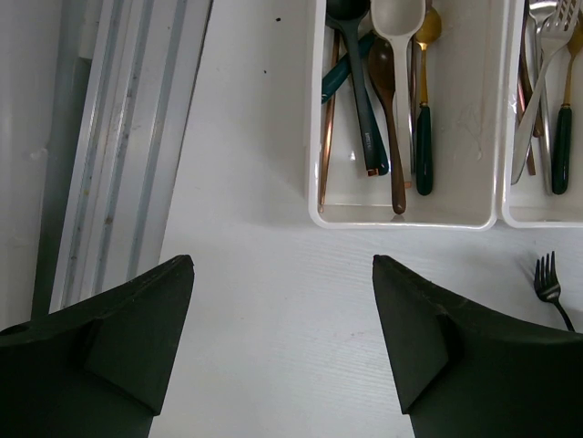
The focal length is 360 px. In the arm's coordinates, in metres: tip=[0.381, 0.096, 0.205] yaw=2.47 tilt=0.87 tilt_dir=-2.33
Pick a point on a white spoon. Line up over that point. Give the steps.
White spoon: pixel (397, 18)
Going straight down, the gripper lands at: (267, 237)
Error right in the image ≈ 0.111 m
Error up in the image ≈ 0.187 m
Image right, in the arm's axes = (cos(yaw), sin(yaw)) = (cos(2.47), sin(2.47)) = (-0.783, 0.622)
Image up, in the arm's axes = (-sin(yaw), cos(yaw)) = (-0.622, -0.783)
Move = error right × image right + error up × image up = 0.111 × (-0.783, 0.622) + 0.187 × (-0.622, -0.783) = (-0.203, -0.077) m
New position = tip + move = (0.381, 0.096) + (-0.203, -0.077) = (0.178, 0.019) m
Length of the move = √((-0.203)² + (-0.077)²) = 0.217 m
Lined up already (within 0.02 m)? 0.217 ≥ 0.02, so no
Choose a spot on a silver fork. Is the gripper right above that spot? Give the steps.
Silver fork: pixel (556, 34)
Going straight down, the gripper lands at: (267, 237)
Error right in the image ≈ 0.283 m
Error up in the image ≈ 0.195 m
Image right, in the arm's axes = (cos(yaw), sin(yaw)) = (cos(2.47), sin(2.47)) = (-0.783, 0.622)
Image up, in the arm's axes = (-sin(yaw), cos(yaw)) = (-0.622, -0.783)
Move = error right × image right + error up × image up = 0.283 × (-0.783, 0.622) + 0.195 × (-0.622, -0.783) = (-0.343, 0.023) m
New position = tip + move = (0.381, 0.096) + (-0.343, 0.023) = (0.038, 0.119) m
Length of the move = √((-0.343)² + 0.023²) = 0.344 m
Lined up (within 0.02 m)? 0.344 ≥ 0.02, so no
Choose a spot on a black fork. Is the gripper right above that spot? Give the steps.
Black fork: pixel (547, 287)
Going straight down, the gripper lands at: (267, 237)
Error right in the image ≈ 0.290 m
Error up in the image ≈ -0.057 m
Image right, in the arm's axes = (cos(yaw), sin(yaw)) = (cos(2.47), sin(2.47)) = (-0.783, 0.622)
Image up, in the arm's axes = (-sin(yaw), cos(yaw)) = (-0.622, -0.783)
Move = error right × image right + error up × image up = 0.290 × (-0.783, 0.622) + (-0.057) × (-0.622, -0.783) = (-0.192, 0.225) m
New position = tip + move = (0.381, 0.096) + (-0.192, 0.225) = (0.189, 0.321) m
Length of the move = √((-0.192)² + 0.225²) = 0.296 m
Lined up (within 0.02 m)? 0.296 ≥ 0.02, so no
